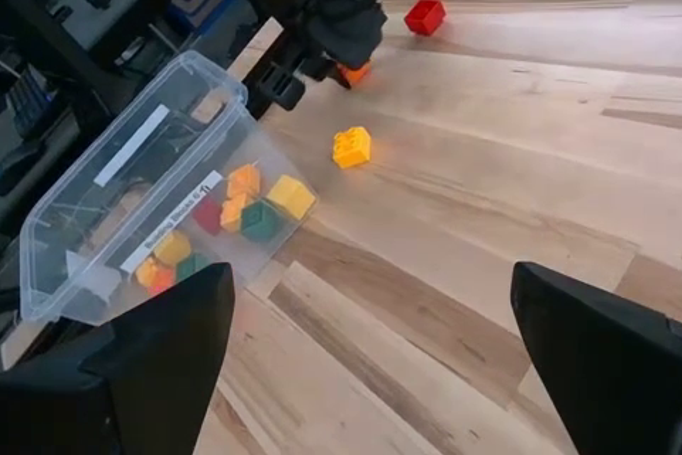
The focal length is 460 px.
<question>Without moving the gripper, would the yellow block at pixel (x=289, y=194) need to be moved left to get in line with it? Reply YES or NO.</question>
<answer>NO</answer>
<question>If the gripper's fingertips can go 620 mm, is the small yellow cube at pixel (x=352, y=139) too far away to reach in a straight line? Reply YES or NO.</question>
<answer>NO</answer>
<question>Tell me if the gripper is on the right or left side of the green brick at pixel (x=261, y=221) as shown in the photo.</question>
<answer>Right</answer>
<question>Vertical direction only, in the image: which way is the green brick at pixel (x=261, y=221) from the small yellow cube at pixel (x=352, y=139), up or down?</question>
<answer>Down</answer>
